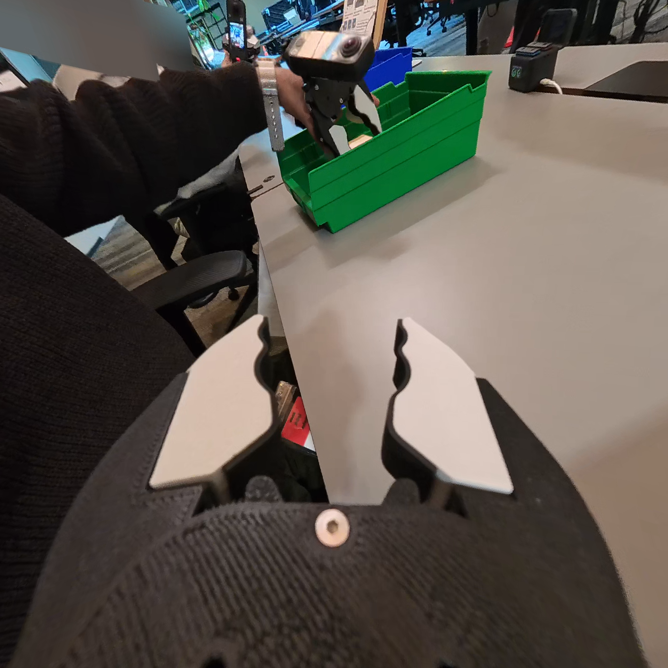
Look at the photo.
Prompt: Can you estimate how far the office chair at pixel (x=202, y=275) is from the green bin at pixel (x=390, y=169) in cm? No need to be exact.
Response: Looks like 32 cm.

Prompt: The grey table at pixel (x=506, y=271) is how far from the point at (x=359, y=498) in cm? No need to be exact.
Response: Around 26 cm, point to point.

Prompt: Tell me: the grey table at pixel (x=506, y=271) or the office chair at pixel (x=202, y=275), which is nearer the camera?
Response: Should be the grey table.

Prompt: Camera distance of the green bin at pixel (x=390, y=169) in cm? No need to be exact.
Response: Roughly 41 cm.

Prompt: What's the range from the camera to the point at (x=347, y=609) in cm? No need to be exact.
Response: Close to 4 cm.

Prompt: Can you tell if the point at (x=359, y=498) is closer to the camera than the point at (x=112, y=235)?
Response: Yes

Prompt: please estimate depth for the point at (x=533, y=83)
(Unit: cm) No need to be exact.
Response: Approximately 52 cm.

